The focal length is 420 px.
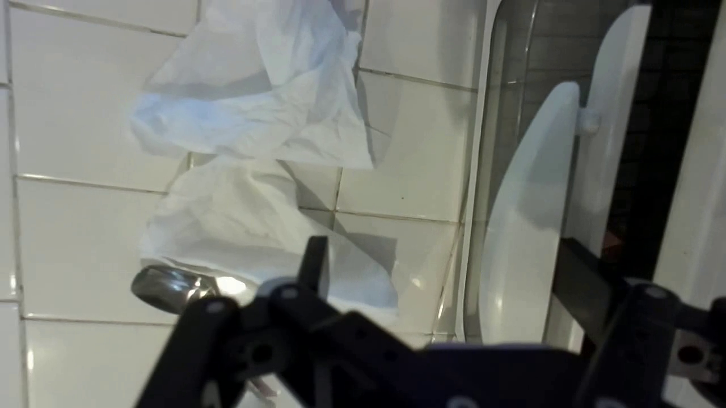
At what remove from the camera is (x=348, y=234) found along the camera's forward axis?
1.134ft

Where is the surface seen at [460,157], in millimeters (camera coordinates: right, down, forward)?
(80, -39, 345)

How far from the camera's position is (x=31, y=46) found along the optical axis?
267mm

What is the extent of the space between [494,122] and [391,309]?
15.4cm

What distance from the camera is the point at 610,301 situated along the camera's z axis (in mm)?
125

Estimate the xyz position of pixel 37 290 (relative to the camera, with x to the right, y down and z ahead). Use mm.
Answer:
(-245, 64, 312)

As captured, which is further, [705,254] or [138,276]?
[138,276]

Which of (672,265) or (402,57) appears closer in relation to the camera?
(672,265)

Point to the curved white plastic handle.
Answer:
(524,232)

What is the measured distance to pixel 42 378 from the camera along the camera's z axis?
33.3 centimetres

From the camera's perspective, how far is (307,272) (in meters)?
0.128

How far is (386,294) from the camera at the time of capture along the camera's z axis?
326mm

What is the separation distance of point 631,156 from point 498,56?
0.423ft

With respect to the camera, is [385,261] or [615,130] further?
[385,261]

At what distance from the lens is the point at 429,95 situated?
12.78 inches

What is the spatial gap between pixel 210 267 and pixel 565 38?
29.0cm

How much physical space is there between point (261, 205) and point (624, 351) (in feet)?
0.872

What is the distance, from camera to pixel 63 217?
0.986 feet
